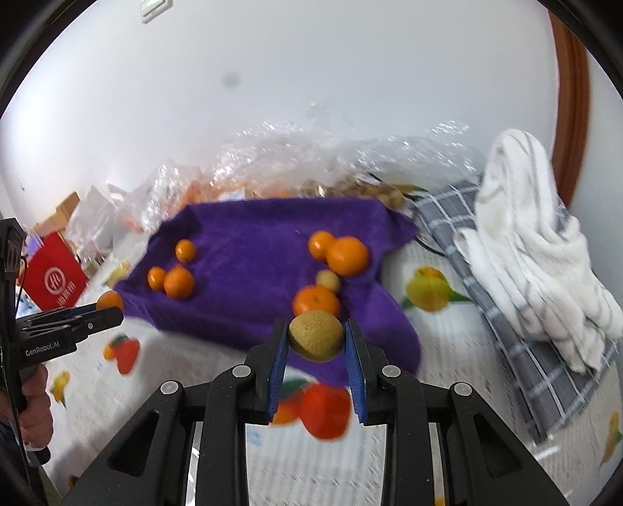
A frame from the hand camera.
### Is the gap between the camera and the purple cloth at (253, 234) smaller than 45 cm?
yes

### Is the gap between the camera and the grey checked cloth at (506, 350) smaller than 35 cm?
yes

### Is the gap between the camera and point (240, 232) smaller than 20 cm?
no

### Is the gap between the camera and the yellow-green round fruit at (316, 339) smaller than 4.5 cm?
no

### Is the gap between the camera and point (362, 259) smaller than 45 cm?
yes

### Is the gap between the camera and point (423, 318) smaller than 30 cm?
yes

